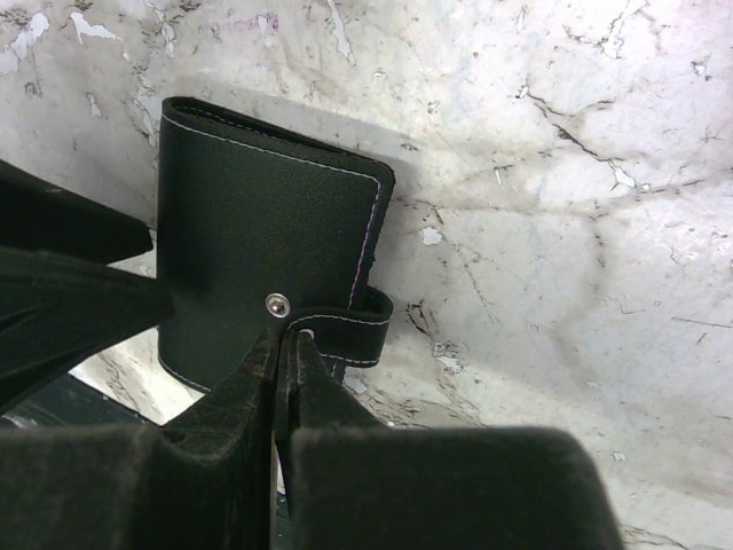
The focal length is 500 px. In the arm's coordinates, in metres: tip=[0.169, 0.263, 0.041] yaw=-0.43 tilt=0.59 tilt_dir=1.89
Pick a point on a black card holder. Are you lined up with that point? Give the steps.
Black card holder: pixel (273, 199)
Going straight down, the gripper lands at: (301, 321)
Offset right in the image: about -0.008 m
Offset up in the image: about 0.039 m
Image right, in the arm's axes = (cos(yaw), sin(yaw)) = (cos(-0.43), sin(-0.43)) = (0.909, -0.417)
Image up, in the arm's axes = (-sin(yaw), cos(yaw)) = (0.417, 0.909)
Move = offset right * image right + offset up * image up = -0.008 * (0.909, -0.417) + 0.039 * (0.417, 0.909) = (0.009, 0.039) m
Goal = tip + move = (0.169, 0.263) + (0.009, 0.039) = (0.178, 0.302) m
Distance to move = sqrt(0.009^2 + 0.039^2) = 0.040 m
Lined up (within 0.02 m)? 0.040 >= 0.02, so no
